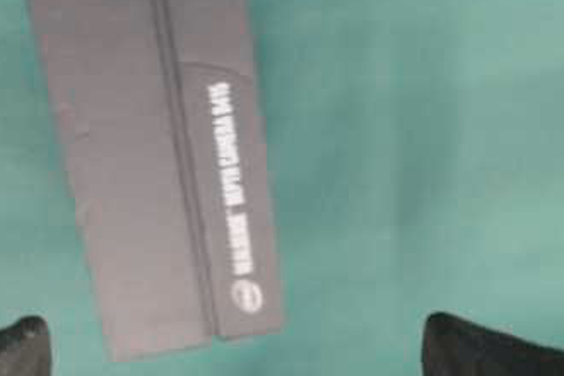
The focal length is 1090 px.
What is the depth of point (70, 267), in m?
0.408
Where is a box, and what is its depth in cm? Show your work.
Position in the image: (151, 122)
Edge pixels: (58, 131), (257, 91)
Apparent size = √((257 - 58)² + (131 - 91)²) = 203 px
True size ≈ 5.3 cm
Distance from the camera = focal length · true size / apparent size = 1090 · 5.3 / 203 = 28.5 cm
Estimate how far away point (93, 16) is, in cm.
27.0
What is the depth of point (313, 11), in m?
0.370
